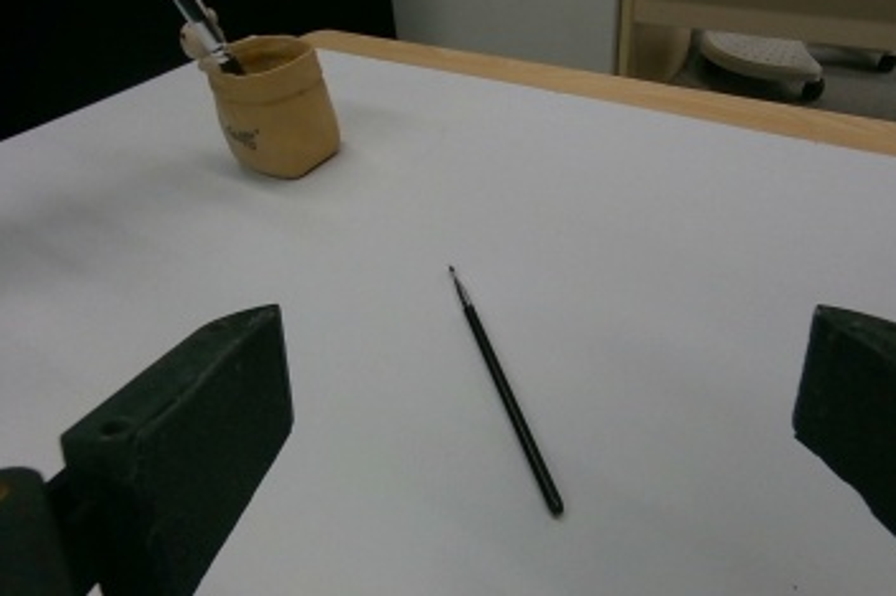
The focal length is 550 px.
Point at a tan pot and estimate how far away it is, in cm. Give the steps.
Location: (272, 105)
Edges: (250, 36), (296, 176)
Size in the image = sqrt((296 - 250)^2 + (176 - 36)^2) = 147 px
Physical size ≈ 10.6 cm
Depth = focal length * physical size / size in the image = 550 * 10.6 / 147 = 39.7 cm
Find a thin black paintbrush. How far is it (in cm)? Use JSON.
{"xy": [506, 391], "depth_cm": 24.1}
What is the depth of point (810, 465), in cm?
20.8
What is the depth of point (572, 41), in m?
1.477
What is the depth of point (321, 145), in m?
0.397
